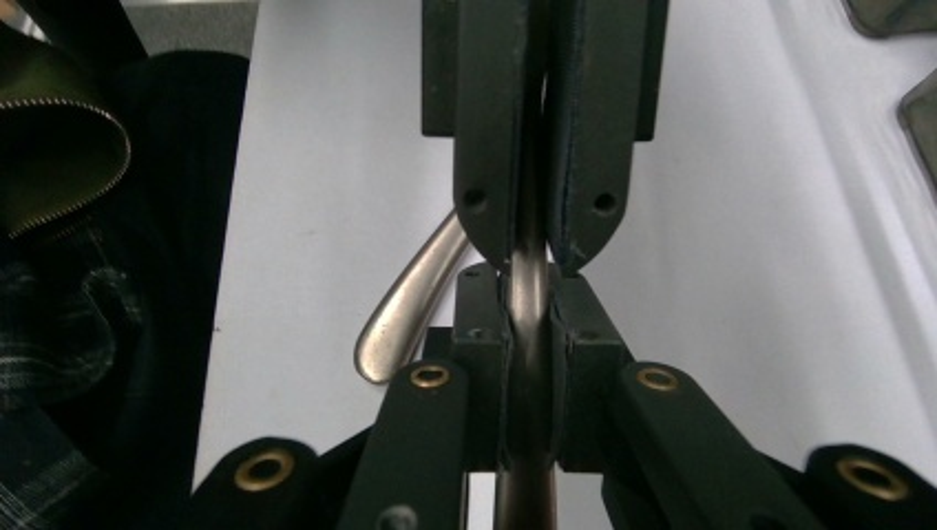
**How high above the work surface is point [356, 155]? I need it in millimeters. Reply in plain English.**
Relative to the work surface, the height of point [356, 155] is 0 mm.

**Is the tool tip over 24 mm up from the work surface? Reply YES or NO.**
YES

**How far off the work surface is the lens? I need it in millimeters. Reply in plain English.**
The camera is 159 mm above the work surface.

